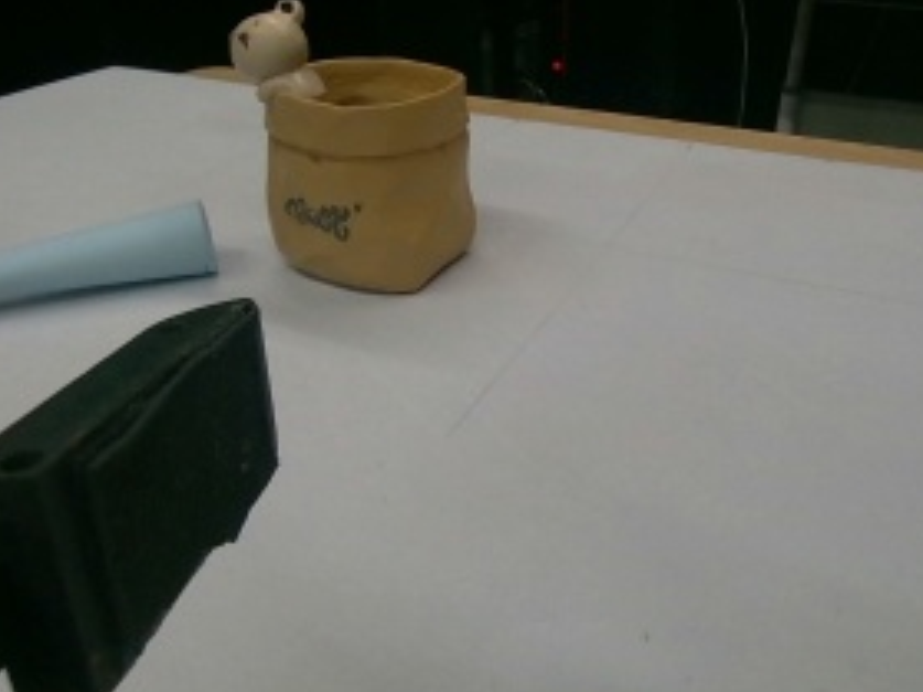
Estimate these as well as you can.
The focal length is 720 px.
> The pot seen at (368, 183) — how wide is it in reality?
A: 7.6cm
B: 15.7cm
A: 7.6cm
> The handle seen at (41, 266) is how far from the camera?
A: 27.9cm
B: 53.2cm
A: 27.9cm
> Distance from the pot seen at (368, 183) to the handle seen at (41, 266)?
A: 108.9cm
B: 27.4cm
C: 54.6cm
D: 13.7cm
D: 13.7cm
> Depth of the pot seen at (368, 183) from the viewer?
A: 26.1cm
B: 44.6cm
A: 26.1cm
